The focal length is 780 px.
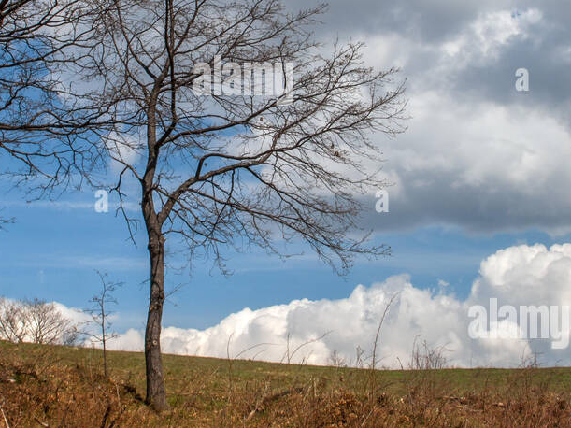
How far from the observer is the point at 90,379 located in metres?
18.1

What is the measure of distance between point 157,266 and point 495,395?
7.99 meters

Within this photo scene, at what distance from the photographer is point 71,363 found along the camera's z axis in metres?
19.8

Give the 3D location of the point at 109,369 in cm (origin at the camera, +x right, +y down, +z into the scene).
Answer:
(-475, 414, 2144)

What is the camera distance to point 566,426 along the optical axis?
38.2 feet

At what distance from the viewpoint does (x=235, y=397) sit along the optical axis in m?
15.4

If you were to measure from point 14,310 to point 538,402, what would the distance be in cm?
3225

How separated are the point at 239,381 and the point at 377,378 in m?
6.84

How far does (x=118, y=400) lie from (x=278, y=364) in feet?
53.6

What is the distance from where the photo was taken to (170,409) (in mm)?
17376

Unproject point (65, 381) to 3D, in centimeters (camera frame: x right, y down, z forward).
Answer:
(-468, 352, 1688)

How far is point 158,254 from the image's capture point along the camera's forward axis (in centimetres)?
1804

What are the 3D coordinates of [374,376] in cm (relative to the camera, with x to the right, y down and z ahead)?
(115, 210, 1069)

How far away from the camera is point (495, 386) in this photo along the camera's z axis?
14.4 metres

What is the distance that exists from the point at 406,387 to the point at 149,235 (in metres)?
7.90

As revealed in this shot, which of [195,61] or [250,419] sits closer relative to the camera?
[250,419]

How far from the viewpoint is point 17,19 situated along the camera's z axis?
53.0 feet

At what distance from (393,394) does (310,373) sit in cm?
1113

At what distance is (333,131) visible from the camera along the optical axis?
1869 centimetres

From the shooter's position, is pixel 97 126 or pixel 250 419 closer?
pixel 250 419
